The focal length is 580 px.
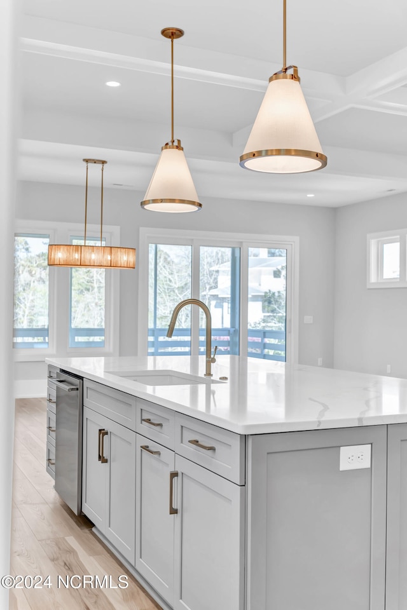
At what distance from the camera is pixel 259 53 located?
413 centimetres

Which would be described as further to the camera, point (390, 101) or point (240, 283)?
point (240, 283)

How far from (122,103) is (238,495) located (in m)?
4.24

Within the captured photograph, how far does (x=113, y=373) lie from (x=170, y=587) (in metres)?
1.30

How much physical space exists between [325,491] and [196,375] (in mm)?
1358

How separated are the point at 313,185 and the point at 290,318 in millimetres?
2232

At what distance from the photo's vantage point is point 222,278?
837cm

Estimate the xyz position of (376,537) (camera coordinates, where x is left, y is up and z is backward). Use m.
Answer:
(-0.57, -0.77, -1.92)

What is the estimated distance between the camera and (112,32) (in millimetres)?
3848

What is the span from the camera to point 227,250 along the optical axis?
836 cm

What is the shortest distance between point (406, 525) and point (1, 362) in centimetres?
197

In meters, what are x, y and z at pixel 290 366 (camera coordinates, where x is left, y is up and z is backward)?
(-0.53, -0.37, -3.50)

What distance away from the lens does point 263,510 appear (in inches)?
68.9

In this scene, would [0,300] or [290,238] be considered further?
[290,238]

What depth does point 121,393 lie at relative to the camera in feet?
8.93

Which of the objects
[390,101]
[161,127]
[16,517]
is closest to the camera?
[16,517]

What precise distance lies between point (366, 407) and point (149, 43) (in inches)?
119

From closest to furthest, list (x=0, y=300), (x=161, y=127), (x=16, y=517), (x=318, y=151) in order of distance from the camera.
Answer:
(x=0, y=300) < (x=318, y=151) < (x=16, y=517) < (x=161, y=127)

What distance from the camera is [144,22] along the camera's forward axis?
3713 mm

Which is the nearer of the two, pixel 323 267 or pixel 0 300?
pixel 0 300

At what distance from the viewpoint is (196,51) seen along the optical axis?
4.07 metres

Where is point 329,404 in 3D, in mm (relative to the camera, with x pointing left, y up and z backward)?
(-457, -362, -2104)

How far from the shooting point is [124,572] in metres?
2.65
